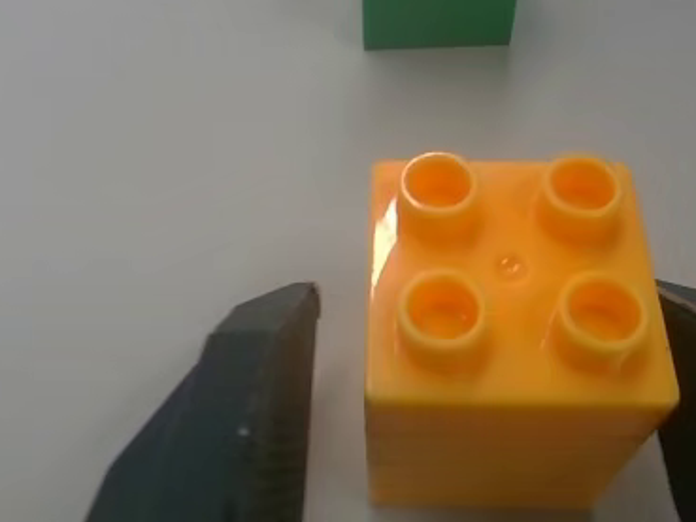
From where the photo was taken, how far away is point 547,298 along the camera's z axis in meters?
0.079

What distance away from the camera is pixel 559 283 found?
8.0cm

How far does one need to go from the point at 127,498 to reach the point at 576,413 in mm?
43

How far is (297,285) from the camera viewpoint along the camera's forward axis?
9.9cm

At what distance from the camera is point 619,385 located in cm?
7.3

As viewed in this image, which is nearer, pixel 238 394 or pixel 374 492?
pixel 238 394

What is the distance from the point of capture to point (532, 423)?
0.254 feet

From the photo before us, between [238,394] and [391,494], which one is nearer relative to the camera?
[238,394]

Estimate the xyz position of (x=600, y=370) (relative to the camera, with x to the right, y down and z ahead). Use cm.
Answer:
(2.5, 1.1, 7.3)

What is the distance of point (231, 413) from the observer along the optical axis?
2.64 inches

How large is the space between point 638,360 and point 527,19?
0.107 meters

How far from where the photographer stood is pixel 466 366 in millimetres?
75

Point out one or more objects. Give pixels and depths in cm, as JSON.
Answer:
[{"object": "orange cube", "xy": [515, 325], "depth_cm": 7.8}]

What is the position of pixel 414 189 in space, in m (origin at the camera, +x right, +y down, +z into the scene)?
(0.008, -0.008, 0.086)

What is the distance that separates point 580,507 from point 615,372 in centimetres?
3.1

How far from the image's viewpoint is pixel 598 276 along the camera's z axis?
0.246ft

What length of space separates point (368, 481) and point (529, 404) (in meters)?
0.030
